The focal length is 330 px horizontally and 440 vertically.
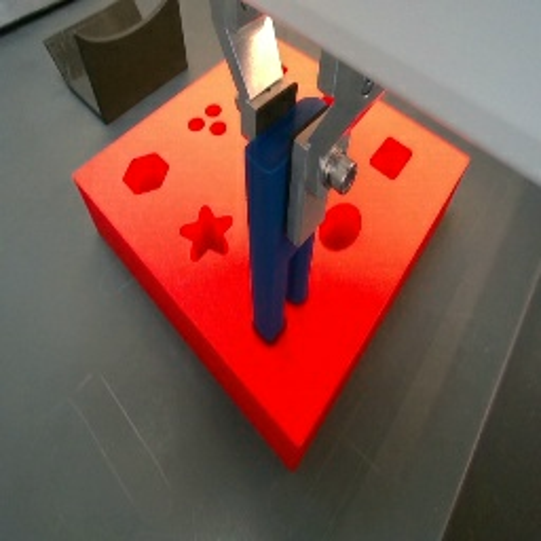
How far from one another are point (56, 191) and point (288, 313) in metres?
0.258

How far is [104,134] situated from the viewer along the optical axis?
1.172 ft

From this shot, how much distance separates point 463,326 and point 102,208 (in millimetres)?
284

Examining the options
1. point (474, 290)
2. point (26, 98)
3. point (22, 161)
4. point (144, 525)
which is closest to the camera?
point (144, 525)

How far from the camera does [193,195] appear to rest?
0.813 ft

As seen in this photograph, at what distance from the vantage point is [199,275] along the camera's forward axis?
0.216m

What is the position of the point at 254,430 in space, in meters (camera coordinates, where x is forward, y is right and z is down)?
(0.222, -0.006, 0.079)

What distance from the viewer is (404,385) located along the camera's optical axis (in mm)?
236

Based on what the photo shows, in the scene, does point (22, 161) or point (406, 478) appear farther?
point (22, 161)

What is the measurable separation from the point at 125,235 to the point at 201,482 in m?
0.134

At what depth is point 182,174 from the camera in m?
0.258

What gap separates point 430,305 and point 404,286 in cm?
2.2

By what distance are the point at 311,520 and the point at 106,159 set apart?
0.815 feet

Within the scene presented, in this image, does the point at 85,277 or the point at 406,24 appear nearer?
the point at 406,24

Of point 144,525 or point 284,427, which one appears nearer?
point 284,427

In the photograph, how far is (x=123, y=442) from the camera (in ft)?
0.714

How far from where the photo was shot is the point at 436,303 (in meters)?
0.265

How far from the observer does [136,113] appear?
1.226ft

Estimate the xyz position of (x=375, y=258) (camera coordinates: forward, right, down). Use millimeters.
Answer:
(223, 75, -7)

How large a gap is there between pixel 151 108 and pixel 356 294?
0.293 m

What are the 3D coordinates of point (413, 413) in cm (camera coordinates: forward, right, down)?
(22.7, 10.3, 7.3)

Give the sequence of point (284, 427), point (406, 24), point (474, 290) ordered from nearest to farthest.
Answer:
point (406, 24) → point (284, 427) → point (474, 290)

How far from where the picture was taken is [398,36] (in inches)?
2.59
